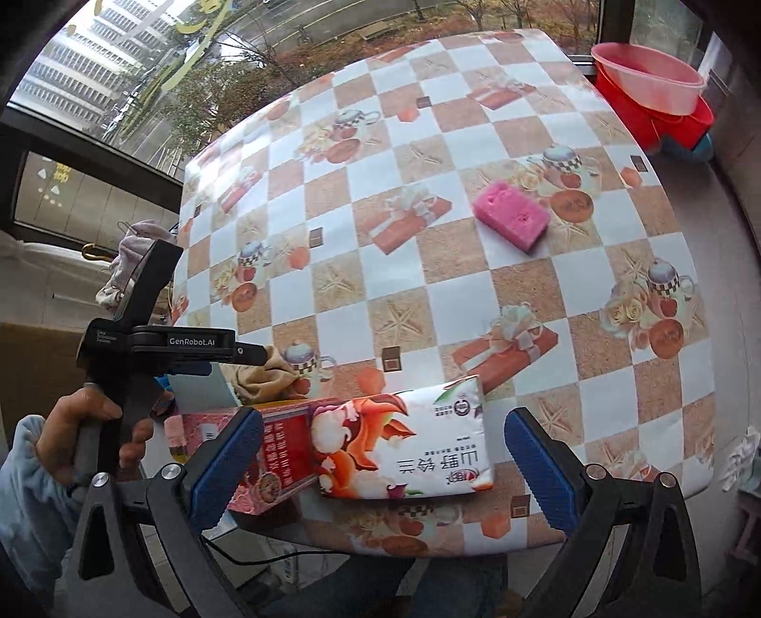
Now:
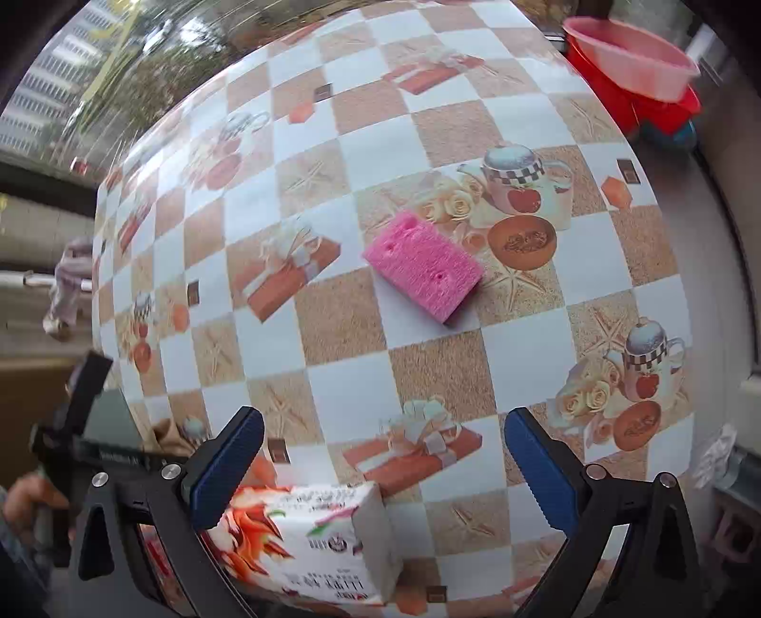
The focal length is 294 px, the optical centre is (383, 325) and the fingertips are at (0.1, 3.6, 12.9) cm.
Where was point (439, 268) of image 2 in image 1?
[523, 213]
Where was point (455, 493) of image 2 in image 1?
[540, 387]
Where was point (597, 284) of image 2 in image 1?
[623, 233]
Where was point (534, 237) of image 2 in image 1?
[579, 203]
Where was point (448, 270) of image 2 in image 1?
[529, 215]
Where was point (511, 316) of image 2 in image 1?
[570, 250]
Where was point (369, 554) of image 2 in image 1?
[485, 421]
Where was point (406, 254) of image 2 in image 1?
[502, 204]
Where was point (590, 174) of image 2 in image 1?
[612, 165]
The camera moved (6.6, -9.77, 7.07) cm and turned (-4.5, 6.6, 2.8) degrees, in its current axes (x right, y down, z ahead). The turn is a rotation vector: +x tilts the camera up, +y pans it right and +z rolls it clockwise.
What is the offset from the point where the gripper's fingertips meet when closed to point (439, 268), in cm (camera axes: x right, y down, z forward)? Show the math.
Match in image 1: (523, 213)
Lens distortion: too large to triangulate
Estimated depth: about 18.1 cm
Right of the camera = (x - centre x) * depth / focal length = (439 - 383) * 18.1 / 294 = 3.4 cm
Down from the camera = (y - centre y) * depth / focal length = (268 - 325) * 18.1 / 294 = -3.5 cm
From the fingertips = (right, down, depth) - fingertips = (3.4, -3.5, 18.1) - (0.1, 3.6, 12.9) = (3.3, -7.1, 5.2) cm
Between the fingers? no
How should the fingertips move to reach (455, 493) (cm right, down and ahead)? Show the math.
Match in image 1: (540, 387)
Lens distortion: too large to triangulate
Estimated depth: about 19.3 cm
Right of the camera: about 5.5 cm
Down from the camera: about 12.9 cm
From the fingertips = (right, down, depth) - fingertips = (5.5, 12.9, 19.3) - (0.1, 3.6, 12.9) = (5.4, 9.3, 6.4) cm
Between the fingers? no
